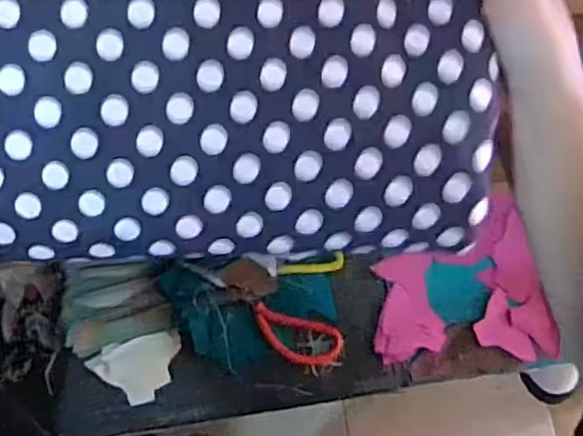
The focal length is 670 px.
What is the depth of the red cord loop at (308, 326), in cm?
78.3
